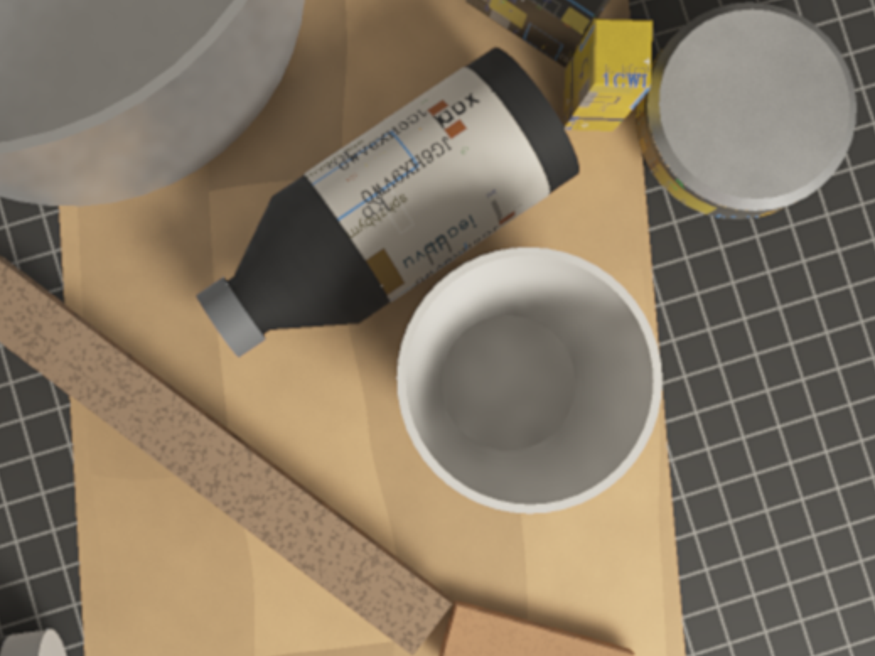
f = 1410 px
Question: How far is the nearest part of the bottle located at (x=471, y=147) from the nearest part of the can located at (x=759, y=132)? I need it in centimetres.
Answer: 3

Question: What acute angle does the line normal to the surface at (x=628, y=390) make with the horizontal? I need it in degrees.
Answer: 10

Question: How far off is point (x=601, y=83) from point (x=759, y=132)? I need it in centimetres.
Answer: 9

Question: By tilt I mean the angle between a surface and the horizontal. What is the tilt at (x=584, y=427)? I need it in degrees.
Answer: 76

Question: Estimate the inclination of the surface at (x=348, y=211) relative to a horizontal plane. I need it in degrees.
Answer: 10

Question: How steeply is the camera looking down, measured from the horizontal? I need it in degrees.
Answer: 86

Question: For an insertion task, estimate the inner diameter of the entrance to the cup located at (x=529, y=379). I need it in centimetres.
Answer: 9

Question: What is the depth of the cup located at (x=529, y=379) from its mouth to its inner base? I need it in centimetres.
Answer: 8

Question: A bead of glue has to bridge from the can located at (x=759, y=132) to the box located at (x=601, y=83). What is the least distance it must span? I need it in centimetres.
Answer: 1

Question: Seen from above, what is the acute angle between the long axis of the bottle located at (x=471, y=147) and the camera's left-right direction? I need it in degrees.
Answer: 34

